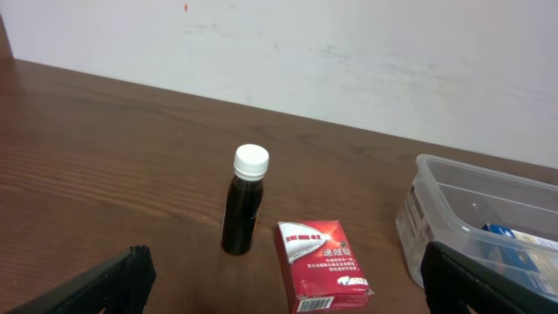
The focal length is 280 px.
Prompt: The small red carton near (326, 283) needs to end up where the bottle near (245, 195) is; how far left/right, up/down and forward/back should it go by the camera's axes? Give it in centimetres.
Response: 7.1 cm to the left, 7.5 cm up, 0.6 cm forward

Prompt: Is the bottle too wide to go between the gripper's fingers at their full opening of 6 cm?
Response: No

Prompt: To head to the white cap near (253, 156), should the small red carton near (326, 283) move down or up in the image?
Response: Up

Prompt: Does the white cap near (253, 156) measure less than 1.3 cm in width?
Response: No

